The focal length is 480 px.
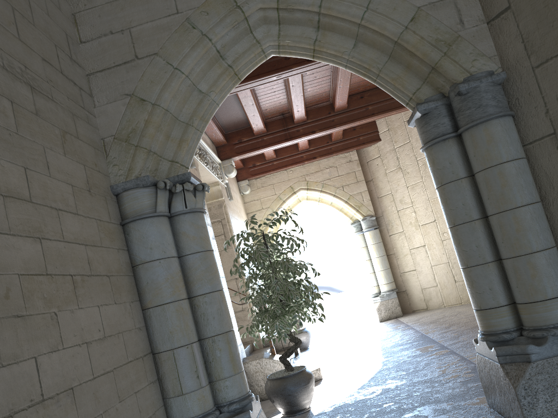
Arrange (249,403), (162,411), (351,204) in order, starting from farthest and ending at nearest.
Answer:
(351,204)
(249,403)
(162,411)

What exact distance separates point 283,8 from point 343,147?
5.70m

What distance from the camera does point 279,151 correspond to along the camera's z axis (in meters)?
8.33

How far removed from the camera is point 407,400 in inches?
132

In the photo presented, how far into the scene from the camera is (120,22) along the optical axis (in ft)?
8.77

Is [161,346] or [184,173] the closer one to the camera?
[161,346]

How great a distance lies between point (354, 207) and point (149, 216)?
6.08 metres

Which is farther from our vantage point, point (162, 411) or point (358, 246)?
point (358, 246)

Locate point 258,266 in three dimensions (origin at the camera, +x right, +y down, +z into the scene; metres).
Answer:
(-0.17, 0.28, 3.87)

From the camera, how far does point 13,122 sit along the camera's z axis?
70.6 inches

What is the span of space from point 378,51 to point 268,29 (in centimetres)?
64

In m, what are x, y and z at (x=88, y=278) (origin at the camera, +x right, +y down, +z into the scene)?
(-0.80, 0.20, 2.04)

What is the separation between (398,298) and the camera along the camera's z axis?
8334 millimetres

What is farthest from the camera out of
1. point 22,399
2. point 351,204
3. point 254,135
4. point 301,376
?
point 351,204

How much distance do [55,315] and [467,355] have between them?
354 cm

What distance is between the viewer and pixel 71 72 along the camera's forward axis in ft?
8.11

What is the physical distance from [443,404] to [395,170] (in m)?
5.50

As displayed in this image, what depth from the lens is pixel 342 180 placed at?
328 inches

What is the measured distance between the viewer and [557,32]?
2250 mm

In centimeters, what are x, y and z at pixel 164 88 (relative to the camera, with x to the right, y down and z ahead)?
(-62, -77, 261)

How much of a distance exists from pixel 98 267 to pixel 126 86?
1065 millimetres

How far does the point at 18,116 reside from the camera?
6.05 ft

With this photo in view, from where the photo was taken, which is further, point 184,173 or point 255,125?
point 255,125
